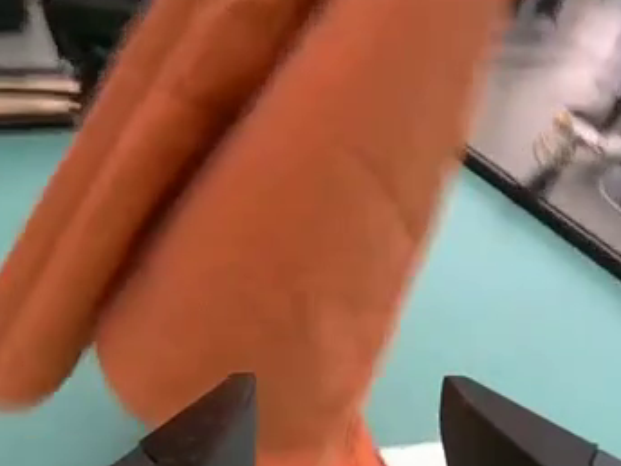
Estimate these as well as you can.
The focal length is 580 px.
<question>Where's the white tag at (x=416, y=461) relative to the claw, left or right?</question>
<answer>right</answer>
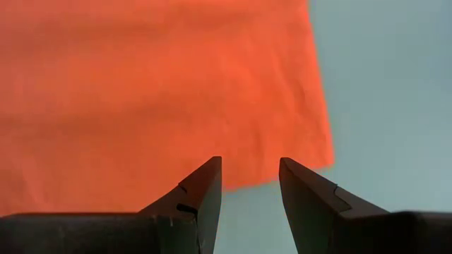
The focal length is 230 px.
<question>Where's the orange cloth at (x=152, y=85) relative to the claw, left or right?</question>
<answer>left</answer>
